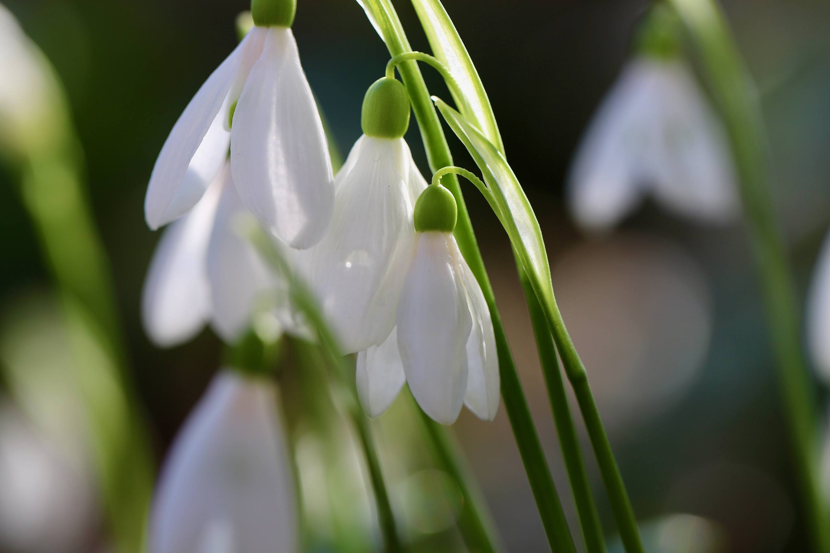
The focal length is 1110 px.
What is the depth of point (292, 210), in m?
0.108
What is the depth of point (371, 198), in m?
0.115
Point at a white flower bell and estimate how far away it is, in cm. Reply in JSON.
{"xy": [370, 225], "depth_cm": 11.4}
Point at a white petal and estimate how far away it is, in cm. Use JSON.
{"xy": [282, 147], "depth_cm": 11.1}
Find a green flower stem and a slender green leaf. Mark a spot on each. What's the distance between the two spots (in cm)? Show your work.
Green flower stem: pixel (563, 422), depth ≈ 11.2 cm
Slender green leaf: pixel (505, 201), depth ≈ 10.6 cm
Difference across the image ≈ 2.3 cm
Depth difference = 11.2 - 10.6 = 0.6 cm
Distance = √(difference across the image² + depth difference²) = √(2.3² + 0.6²) = 2.4 cm
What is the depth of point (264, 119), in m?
0.112
